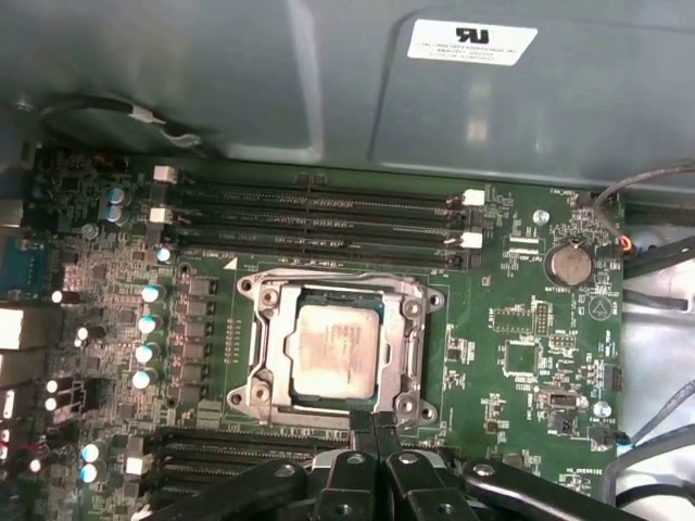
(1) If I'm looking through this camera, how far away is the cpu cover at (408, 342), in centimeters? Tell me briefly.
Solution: Its depth is about 20.8 cm.
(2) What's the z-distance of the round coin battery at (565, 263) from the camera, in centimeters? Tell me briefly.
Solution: I'd estimate 21.2 cm.
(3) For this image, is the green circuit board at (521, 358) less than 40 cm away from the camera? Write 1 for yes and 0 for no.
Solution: 1
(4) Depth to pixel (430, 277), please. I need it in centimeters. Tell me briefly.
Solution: Looks like 21.7 cm.
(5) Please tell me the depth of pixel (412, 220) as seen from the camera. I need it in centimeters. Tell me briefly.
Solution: I'd say 21.4 cm.
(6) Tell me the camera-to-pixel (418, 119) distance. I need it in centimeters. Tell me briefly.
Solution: I'd estimate 16.1 cm.
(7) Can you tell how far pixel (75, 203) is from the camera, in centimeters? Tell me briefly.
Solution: 21.7 cm or so.
